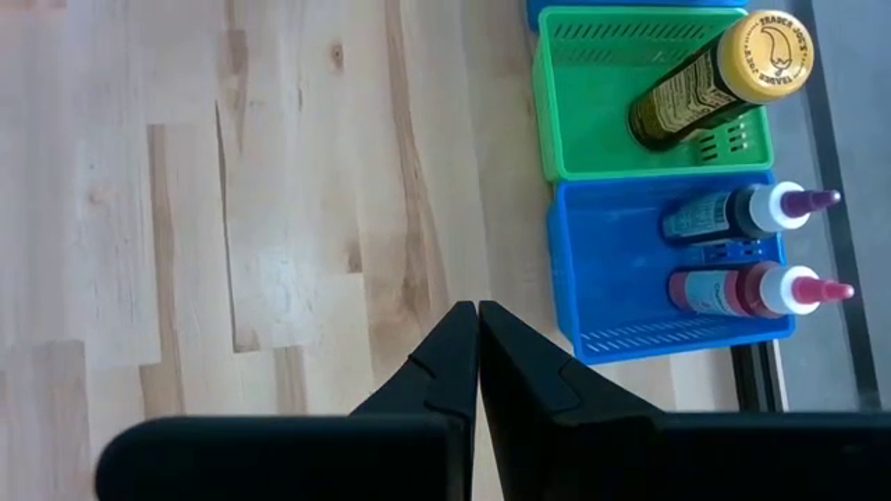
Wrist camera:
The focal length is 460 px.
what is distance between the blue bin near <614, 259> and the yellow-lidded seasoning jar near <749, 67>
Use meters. 0.146 m.
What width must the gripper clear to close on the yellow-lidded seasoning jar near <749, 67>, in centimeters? 4.5 cm.
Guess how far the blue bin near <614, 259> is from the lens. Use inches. 13.2 in.
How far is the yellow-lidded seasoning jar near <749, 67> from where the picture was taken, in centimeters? 23.9 cm.
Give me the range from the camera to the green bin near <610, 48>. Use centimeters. 32.4 cm.
